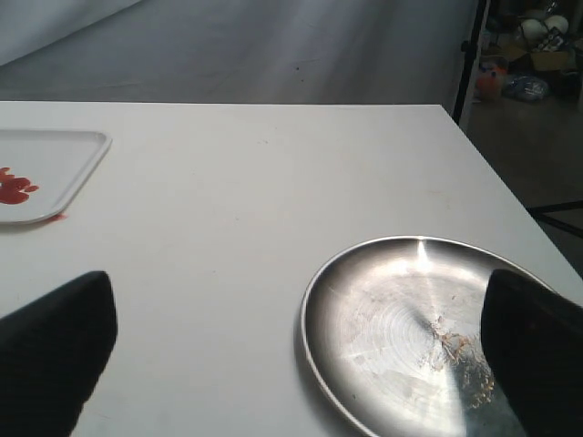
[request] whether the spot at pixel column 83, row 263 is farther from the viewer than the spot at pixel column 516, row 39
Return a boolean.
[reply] False
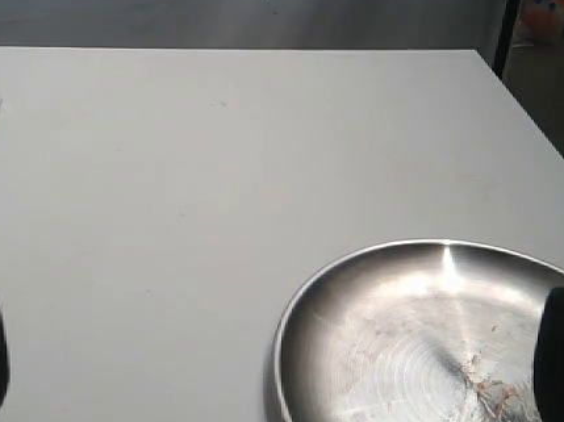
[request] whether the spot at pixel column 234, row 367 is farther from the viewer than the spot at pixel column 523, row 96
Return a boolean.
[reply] False
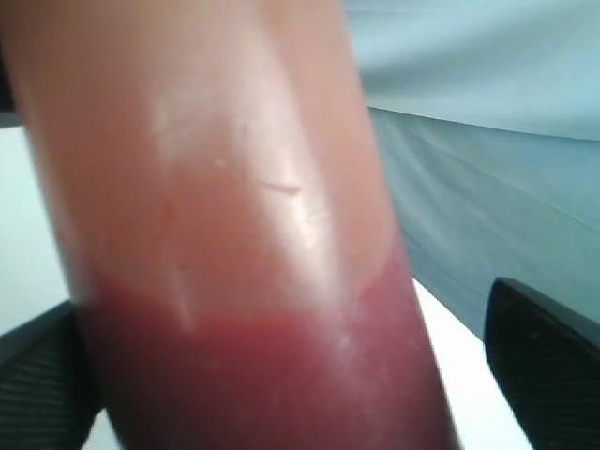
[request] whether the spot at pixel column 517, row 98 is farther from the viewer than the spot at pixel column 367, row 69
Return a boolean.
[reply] False
